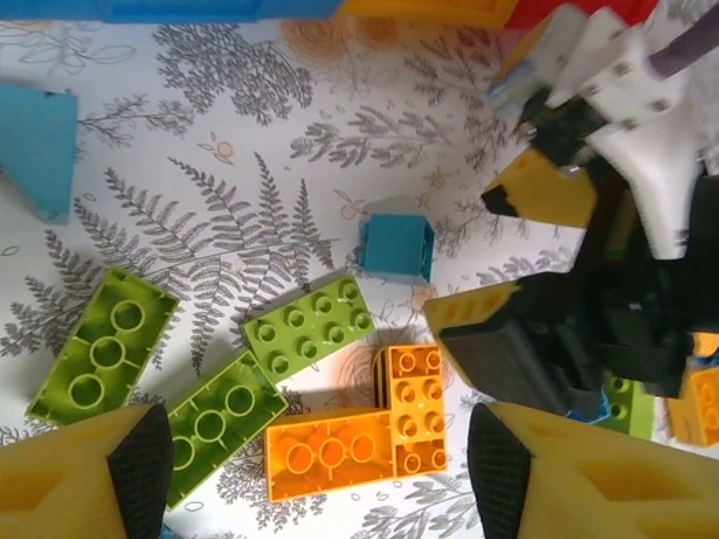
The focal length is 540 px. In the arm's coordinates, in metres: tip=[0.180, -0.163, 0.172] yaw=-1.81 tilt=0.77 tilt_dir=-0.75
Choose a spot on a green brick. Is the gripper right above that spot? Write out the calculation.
Green brick: at (100, 365)
Going straight down, the gripper lands at: (164, 376)
Error right in the image ≈ -0.028 m
Error up in the image ≈ 0.006 m
Image right, in the arm's axes = (cos(yaw), sin(yaw)) = (cos(-1.81), sin(-1.81)) = (-0.237, -0.972)
Image up, in the arm's axes = (-sin(yaw), cos(yaw)) = (0.972, -0.237)
Move = error right × image right + error up × image up = -0.028 × (-0.237, -0.972) + 0.006 × (0.972, -0.237) = (0.012, 0.026) m
New position = tip + move = (0.180, -0.163) + (0.012, 0.026) = (0.192, -0.137) m
Distance to move = √(0.012² + 0.026²) = 0.029 m
Lined up (within 0.02 m)? 0.029 ≥ 0.02, so no
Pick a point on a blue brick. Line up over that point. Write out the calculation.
Blue brick: at (397, 240)
Going straight down, the gripper lands at: (164, 376)
Error right in the image ≈ 0.110 m
Error up in the image ≈ 0.065 m
Image right, in the arm's axes = (cos(yaw), sin(yaw)) = (cos(-1.81), sin(-1.81)) = (-0.237, -0.972)
Image up, in the arm's axes = (-sin(yaw), cos(yaw)) = (0.972, -0.237)
Move = error right × image right + error up × image up = 0.110 × (-0.237, -0.972) + 0.065 × (0.972, -0.237) = (0.037, -0.122) m
New position = tip + move = (0.180, -0.163) + (0.037, -0.122) = (0.217, -0.285) m
Distance to move = √(0.037² + (-0.122)²) = 0.127 m
Lined up already (within 0.02 m)? 0.127 ≥ 0.02, so no
